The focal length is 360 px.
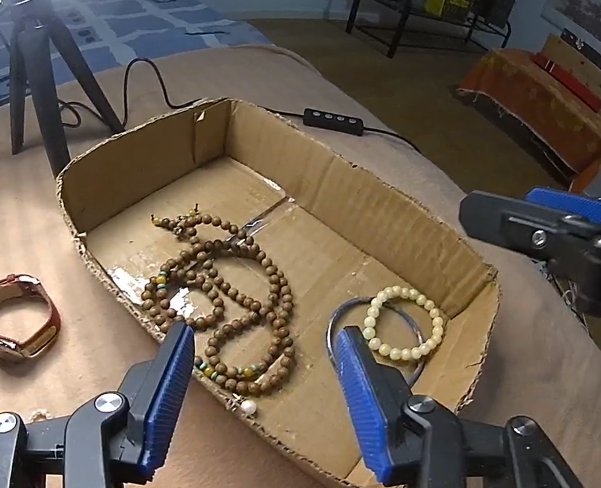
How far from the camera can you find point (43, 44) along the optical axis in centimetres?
18.1

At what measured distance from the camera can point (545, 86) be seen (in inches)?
44.58

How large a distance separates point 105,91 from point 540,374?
54.4 centimetres

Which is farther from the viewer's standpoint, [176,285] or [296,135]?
[296,135]

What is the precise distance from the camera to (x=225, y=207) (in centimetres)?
27.7

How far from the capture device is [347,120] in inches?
15.56

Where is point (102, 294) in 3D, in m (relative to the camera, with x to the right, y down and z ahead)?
(-0.130, 0.034, 0.214)

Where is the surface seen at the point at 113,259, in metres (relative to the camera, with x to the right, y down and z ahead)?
(-0.126, 0.011, 0.224)

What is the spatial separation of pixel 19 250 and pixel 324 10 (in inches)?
83.14

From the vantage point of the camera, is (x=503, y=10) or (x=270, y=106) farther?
(x=503, y=10)

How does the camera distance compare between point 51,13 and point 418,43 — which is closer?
point 51,13

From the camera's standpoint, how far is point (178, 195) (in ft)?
0.907

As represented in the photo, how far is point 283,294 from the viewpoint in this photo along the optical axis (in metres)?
0.239

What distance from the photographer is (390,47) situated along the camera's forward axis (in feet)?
5.111

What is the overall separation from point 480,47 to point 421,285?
122.98 inches

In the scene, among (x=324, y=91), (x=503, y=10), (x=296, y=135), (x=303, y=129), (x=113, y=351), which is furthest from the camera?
(x=503, y=10)

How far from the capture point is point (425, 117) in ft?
4.081

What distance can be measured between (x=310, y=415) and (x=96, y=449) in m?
0.155

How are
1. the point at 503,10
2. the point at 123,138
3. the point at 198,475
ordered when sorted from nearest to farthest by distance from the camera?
the point at 198,475 → the point at 123,138 → the point at 503,10

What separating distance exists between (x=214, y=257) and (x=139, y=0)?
814 mm

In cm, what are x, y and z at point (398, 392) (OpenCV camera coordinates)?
(2.5, 3.7, 8.3)

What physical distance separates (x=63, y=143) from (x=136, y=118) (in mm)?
129

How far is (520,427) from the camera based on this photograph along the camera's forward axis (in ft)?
0.222
